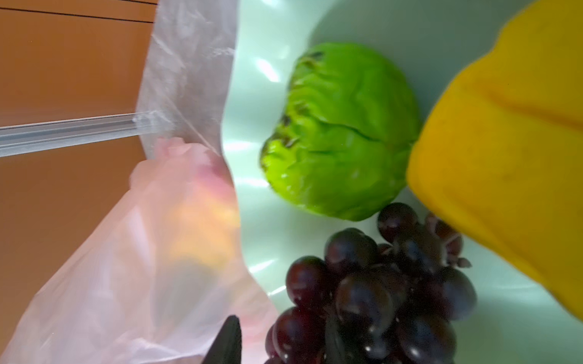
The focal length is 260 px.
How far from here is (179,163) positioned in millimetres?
255

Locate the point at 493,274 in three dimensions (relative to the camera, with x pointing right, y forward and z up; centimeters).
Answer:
(8.6, 11.1, -3.7)

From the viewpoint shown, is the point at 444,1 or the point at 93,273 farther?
the point at 93,273

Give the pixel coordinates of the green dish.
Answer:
(366, 8)

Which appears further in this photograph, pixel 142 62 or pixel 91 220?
pixel 91 220

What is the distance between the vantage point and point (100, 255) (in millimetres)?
201

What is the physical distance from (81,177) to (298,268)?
701 millimetres

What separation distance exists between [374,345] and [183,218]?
0.572 ft

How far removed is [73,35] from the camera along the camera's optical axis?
0.375 m

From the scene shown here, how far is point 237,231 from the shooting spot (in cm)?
22.0

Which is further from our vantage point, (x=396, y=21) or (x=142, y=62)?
(x=142, y=62)

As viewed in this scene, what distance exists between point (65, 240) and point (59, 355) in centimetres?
53.6

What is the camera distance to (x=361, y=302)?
0.286 ft

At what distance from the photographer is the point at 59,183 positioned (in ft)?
1.877

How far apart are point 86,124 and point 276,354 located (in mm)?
722

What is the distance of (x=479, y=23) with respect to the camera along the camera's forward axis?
10.1cm

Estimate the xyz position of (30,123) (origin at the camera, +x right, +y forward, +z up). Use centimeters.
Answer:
(-55.4, 53.4, 11.6)

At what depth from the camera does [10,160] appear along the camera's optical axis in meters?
0.533
